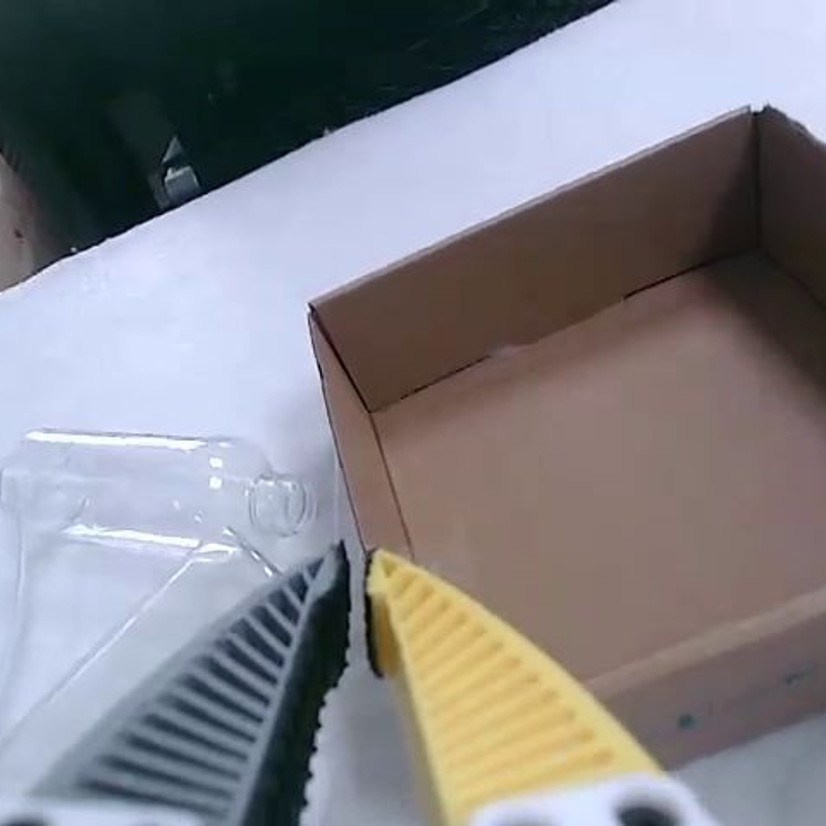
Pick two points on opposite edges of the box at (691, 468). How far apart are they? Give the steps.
Physical span ≈ 15.5 cm
Edges: (567, 185), (801, 716)
Span in pixels = √((801 - 567)² + (716 - 185)²) = 580 px
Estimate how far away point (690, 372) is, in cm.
24.1
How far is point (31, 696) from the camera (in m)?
0.24
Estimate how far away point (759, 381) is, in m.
0.23
